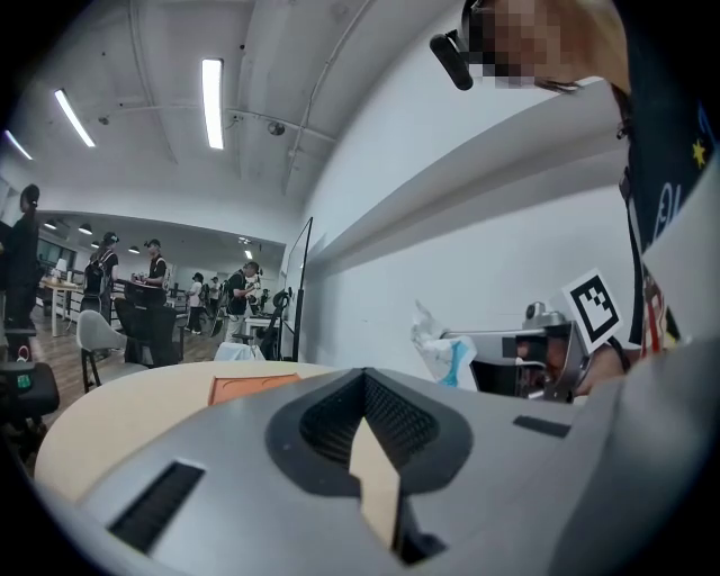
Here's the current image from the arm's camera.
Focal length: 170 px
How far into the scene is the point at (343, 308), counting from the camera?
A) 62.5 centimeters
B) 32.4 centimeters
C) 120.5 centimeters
C
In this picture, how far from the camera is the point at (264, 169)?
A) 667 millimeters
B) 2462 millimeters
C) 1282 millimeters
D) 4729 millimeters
B
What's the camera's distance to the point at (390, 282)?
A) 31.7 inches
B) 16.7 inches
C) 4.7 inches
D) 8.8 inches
A
